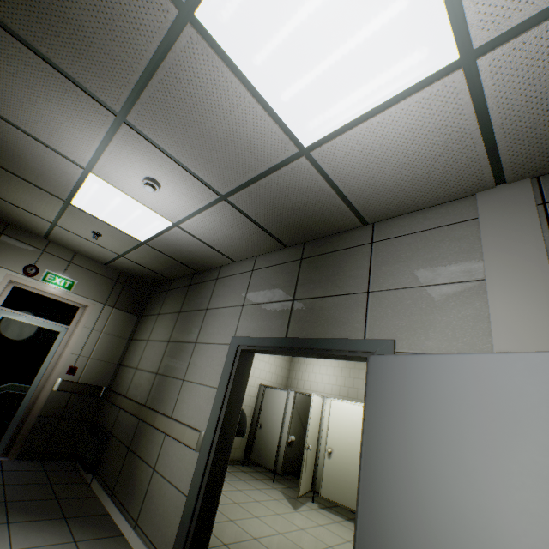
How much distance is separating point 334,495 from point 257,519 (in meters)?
1.80

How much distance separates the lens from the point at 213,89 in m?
1.73

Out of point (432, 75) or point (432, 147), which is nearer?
point (432, 75)

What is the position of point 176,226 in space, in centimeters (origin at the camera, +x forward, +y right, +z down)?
(342, -122, -60)

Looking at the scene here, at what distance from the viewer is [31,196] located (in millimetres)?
3502

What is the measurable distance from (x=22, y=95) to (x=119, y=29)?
119 cm

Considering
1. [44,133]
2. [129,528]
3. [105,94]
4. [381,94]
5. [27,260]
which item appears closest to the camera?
[381,94]

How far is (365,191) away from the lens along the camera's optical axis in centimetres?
222

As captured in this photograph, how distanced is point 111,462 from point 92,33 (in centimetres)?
480

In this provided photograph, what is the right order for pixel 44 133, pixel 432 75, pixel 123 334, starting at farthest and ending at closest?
pixel 123 334 > pixel 44 133 > pixel 432 75

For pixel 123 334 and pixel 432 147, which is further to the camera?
pixel 123 334

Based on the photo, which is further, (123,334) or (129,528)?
(123,334)

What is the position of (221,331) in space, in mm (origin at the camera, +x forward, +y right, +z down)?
(3457, -664, 718)

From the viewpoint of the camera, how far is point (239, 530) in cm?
365

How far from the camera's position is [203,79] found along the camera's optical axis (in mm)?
1687

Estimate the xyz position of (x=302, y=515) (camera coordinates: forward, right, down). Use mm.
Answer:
(4680, 475, 4102)

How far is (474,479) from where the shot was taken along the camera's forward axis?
1.18 metres

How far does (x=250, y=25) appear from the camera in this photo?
1.39 m

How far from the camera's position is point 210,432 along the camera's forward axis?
108 inches

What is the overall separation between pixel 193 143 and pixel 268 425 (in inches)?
270

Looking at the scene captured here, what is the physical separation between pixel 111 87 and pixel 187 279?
11.0ft

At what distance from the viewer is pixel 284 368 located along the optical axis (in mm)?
8609

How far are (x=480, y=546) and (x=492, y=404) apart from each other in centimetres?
54
